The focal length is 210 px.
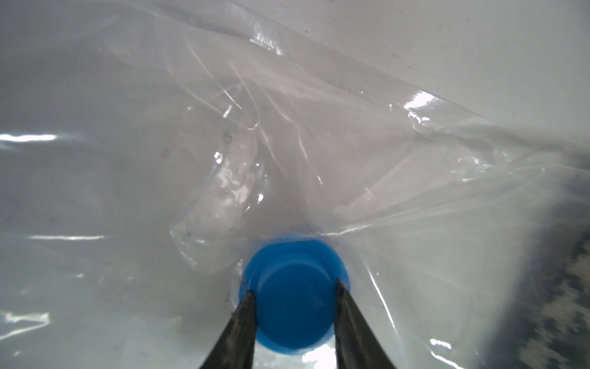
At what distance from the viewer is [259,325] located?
8.4 cm

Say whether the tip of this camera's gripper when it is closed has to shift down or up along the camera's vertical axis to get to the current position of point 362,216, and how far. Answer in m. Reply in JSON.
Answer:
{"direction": "up", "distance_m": 0.033}

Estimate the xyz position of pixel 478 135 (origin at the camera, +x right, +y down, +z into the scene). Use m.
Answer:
(0.109, -0.025, 0.121)

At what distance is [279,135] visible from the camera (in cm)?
10.4

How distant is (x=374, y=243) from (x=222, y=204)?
0.081 m

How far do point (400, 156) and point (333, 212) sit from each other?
47 mm

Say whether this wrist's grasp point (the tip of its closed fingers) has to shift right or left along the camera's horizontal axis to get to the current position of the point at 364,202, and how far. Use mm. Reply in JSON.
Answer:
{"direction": "right", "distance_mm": 38}

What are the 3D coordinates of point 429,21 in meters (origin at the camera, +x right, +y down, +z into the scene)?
(0.078, -0.086, 0.119)

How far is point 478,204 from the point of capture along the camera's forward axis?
0.120 meters

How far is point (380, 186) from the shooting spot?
0.112 metres

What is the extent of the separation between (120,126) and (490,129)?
19.7 centimetres

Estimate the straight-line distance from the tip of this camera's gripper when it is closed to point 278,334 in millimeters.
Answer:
15

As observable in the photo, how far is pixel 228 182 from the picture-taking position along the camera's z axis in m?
0.100

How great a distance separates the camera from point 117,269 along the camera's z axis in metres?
0.092

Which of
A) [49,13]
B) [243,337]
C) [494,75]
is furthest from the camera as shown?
[494,75]

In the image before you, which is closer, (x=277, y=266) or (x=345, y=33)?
(x=277, y=266)

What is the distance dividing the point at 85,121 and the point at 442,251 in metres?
0.188

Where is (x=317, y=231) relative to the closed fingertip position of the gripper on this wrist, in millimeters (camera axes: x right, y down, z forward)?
(12, -26, 11)

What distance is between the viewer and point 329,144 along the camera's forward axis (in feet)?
0.353

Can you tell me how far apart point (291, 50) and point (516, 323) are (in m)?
0.196

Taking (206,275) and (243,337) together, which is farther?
(206,275)

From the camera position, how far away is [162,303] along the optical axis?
0.311ft

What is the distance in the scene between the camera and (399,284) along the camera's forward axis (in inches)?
4.46

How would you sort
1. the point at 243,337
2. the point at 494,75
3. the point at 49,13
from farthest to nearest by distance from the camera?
the point at 494,75, the point at 49,13, the point at 243,337

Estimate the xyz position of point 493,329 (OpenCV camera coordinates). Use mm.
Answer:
(117, 82, 121)

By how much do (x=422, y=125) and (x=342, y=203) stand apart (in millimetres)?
62

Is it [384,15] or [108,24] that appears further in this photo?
[384,15]
